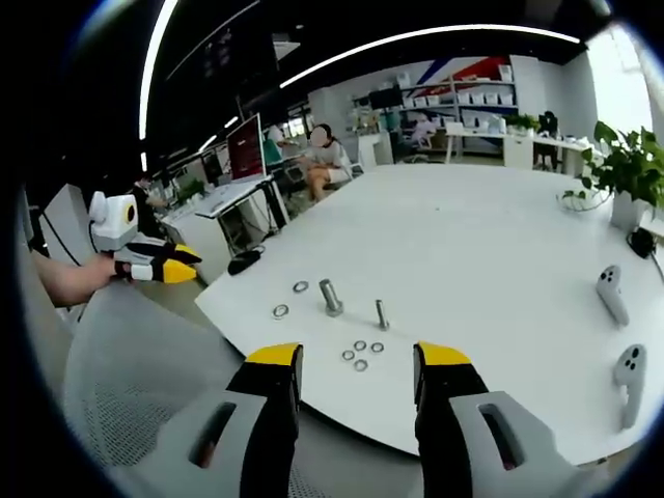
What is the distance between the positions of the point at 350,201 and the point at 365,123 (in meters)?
4.306

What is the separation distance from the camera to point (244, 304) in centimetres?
44.4

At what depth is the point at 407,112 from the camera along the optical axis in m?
4.771

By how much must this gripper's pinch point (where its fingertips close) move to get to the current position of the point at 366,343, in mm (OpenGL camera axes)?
(15, -83, -173)

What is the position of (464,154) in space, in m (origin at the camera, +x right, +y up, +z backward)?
(2.753, 2.271, -4.369)

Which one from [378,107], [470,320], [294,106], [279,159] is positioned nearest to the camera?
[470,320]

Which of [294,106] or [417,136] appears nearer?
[417,136]

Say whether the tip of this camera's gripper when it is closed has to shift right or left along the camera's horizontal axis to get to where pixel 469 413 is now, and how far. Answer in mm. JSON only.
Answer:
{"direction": "right", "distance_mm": 28}

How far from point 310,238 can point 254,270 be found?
0.188m

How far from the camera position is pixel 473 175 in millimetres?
802

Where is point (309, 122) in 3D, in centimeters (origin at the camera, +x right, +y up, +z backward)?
(-101.6, 329.8, -500.0)

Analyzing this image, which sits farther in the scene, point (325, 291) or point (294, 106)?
point (294, 106)

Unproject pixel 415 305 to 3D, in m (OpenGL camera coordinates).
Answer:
(0.109, -0.092, -0.339)

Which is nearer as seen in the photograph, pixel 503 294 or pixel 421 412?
pixel 421 412

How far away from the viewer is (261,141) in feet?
2.193

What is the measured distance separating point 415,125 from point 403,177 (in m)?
4.403

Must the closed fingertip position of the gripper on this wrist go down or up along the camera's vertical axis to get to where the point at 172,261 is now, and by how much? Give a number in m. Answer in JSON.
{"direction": "up", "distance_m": 0.039}

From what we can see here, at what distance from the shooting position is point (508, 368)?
19.6 cm

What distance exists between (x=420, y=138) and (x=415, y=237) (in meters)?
4.585

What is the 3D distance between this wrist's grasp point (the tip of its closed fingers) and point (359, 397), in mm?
166

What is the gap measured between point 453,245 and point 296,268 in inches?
14.55

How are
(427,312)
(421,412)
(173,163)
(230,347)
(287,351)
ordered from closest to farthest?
1. (421,412)
2. (287,351)
3. (427,312)
4. (230,347)
5. (173,163)

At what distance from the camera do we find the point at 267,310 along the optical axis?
41.2 cm

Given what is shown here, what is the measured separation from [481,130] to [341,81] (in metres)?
4.324

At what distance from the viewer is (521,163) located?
79.19 inches

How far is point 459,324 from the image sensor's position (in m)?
0.283

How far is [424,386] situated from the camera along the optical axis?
0.075m
